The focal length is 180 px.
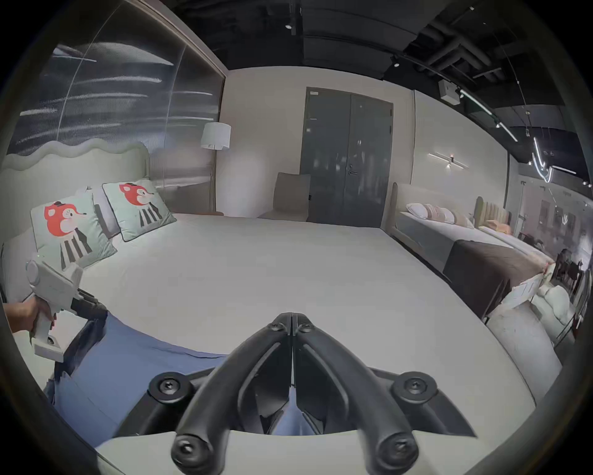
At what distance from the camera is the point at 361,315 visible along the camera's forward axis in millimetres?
384

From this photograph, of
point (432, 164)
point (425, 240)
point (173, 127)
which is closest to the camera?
point (173, 127)

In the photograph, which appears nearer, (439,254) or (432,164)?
(439,254)

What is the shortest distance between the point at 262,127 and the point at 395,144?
2.15m

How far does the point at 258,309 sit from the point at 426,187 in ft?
10.98

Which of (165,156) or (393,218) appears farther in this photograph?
(393,218)

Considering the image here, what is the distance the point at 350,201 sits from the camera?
2689 millimetres

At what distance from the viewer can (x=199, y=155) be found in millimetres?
2040

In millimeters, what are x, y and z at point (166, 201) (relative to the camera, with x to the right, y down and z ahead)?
(-1417, -403, 1548)

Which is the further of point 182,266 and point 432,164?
point 432,164

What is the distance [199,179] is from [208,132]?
72.6 cm

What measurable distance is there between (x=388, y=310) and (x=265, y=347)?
0.43m

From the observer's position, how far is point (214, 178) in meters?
2.52

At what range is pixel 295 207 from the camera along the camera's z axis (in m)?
1.81

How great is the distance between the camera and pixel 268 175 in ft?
8.36

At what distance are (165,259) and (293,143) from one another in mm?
2436

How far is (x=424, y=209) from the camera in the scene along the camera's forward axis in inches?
82.77

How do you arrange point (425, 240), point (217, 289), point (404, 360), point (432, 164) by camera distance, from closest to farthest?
point (404, 360), point (217, 289), point (425, 240), point (432, 164)

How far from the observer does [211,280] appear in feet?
1.55

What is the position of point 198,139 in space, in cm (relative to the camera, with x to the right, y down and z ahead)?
(-134.4, -136.1, 191.7)

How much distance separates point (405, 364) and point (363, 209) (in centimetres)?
273.8

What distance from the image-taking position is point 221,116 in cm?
224.2

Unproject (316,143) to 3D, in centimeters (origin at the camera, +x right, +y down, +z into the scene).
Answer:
(30.0, -142.6, 240.2)
